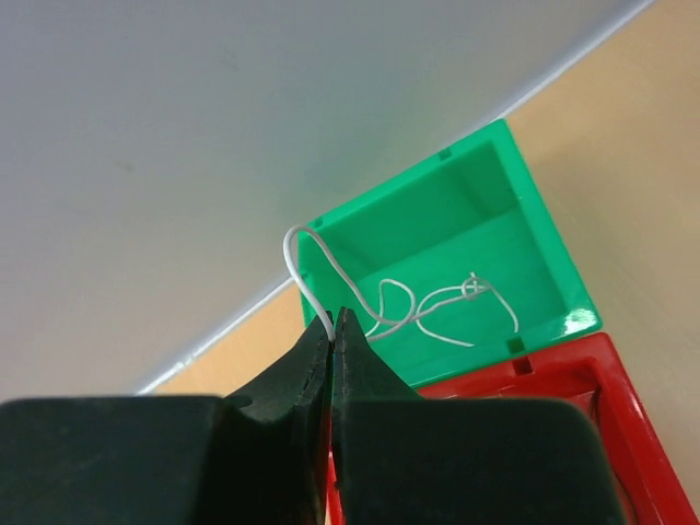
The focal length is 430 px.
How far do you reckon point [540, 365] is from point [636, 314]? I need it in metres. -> 0.095m
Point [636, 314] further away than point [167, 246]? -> no
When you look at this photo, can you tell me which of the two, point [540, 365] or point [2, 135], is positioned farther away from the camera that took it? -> point [2, 135]
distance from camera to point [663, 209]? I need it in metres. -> 0.236m
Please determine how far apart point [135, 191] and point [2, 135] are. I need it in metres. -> 0.068m
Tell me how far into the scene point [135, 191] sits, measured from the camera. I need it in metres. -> 0.265m
